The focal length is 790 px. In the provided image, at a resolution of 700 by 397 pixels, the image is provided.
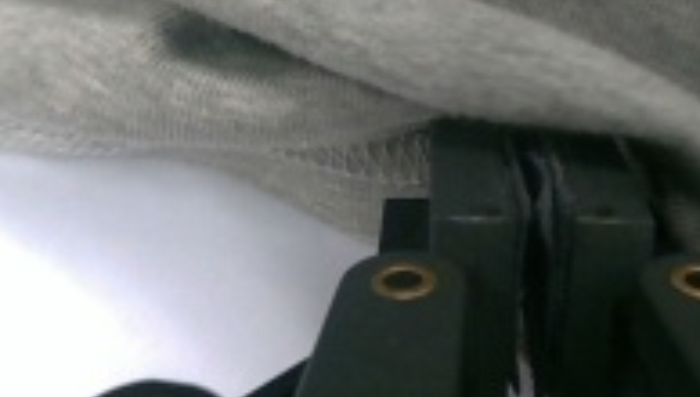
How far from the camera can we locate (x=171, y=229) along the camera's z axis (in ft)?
0.391

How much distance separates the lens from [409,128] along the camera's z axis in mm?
93

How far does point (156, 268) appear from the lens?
4.64 inches

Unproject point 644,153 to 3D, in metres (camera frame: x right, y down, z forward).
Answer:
(0.033, -0.005, 0.084)

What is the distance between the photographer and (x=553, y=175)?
81 millimetres

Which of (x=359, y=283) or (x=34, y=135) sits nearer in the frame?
(x=359, y=283)

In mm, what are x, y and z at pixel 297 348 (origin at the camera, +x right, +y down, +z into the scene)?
(-7, 21, 114)

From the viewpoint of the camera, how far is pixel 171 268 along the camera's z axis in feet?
0.386

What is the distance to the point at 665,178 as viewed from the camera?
0.084 metres

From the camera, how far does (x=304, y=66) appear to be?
0.312 feet

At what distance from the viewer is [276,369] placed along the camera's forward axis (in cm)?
11.3

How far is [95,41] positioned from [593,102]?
60 millimetres

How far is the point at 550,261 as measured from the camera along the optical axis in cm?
8.2

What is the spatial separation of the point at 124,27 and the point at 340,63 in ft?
0.099

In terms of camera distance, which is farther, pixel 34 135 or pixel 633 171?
pixel 34 135

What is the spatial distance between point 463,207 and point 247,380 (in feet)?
0.164

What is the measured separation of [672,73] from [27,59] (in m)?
0.078

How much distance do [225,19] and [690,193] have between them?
0.181ft

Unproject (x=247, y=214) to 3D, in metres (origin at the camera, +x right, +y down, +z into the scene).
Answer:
(-0.014, 0.002, 0.112)

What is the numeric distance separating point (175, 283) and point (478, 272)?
0.055 meters
